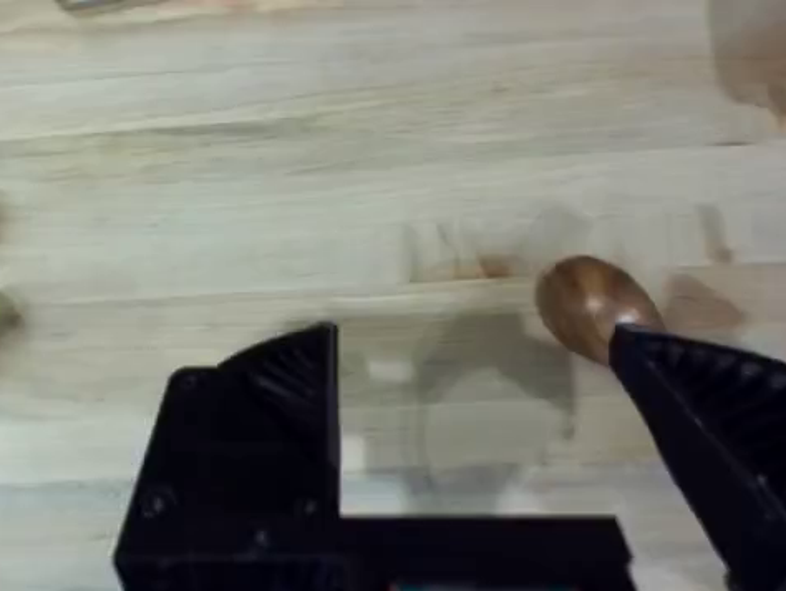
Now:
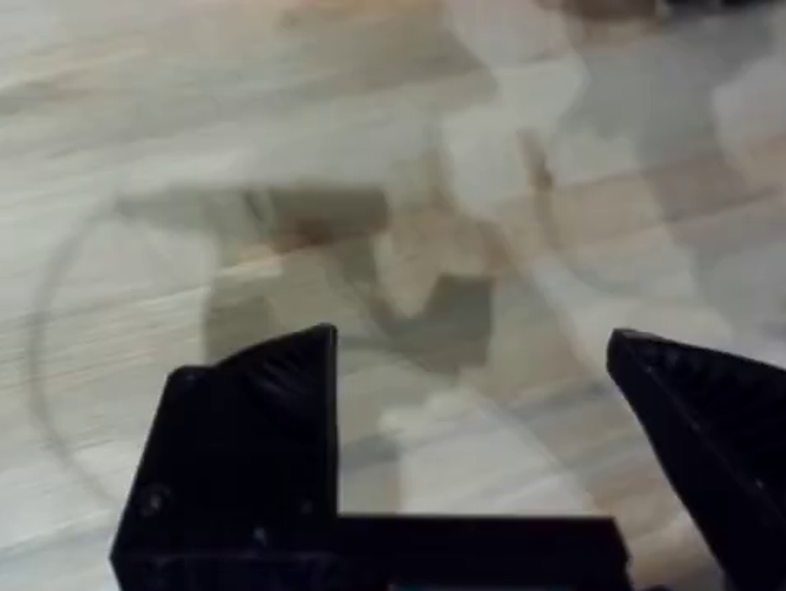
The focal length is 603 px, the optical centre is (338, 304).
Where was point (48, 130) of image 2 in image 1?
[295, 154]
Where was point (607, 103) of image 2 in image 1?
out of view
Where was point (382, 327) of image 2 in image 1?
[540, 361]
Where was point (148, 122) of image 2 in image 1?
[371, 157]
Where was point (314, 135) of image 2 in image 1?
[505, 185]
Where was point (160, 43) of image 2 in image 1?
[392, 100]
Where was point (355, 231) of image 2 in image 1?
[529, 271]
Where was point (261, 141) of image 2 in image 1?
[459, 184]
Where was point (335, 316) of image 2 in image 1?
[499, 342]
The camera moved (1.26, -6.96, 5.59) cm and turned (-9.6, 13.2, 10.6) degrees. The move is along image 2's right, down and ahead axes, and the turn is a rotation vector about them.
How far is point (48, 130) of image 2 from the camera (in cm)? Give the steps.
In image 1: (295, 154)
Lens distortion: small
With the camera's turn undone = (295, 154) rotated by (9.6, -13.2, -10.6) degrees = (103, 56)
Disparity in y = 56 - 130 = -74 px
Pixels from centre = 56 - 304 = -248 px
Depth = (focal length · move down - pixels from centre · move ahead) / disparity = (603 · (-6.96) - (-248) · 5.59) / (-74) = (-4196.88 - (-1386.32)) / (-74) = -2810.56 / (-74) = 38.0 cm
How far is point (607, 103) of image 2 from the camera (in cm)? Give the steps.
In image 1: out of view, so can't triangulate
Estimated depth ≈ 43.7 cm
